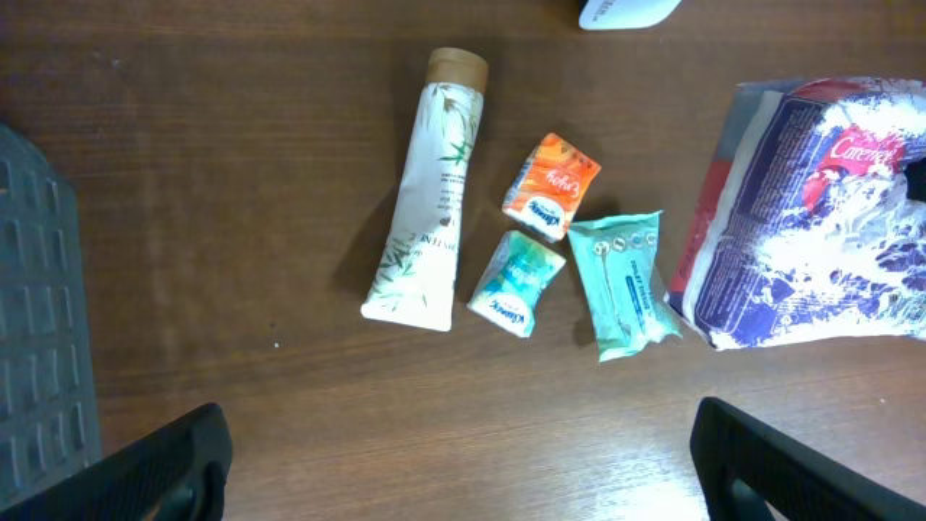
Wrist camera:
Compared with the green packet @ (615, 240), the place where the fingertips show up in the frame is lower.
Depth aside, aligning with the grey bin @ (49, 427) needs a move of 23.4 cm to the left and 12.8 cm down.
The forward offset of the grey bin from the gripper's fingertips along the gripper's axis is 12.3 cm.
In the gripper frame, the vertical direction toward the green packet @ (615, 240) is down.
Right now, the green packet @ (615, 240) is 32.0 cm from the gripper tips.
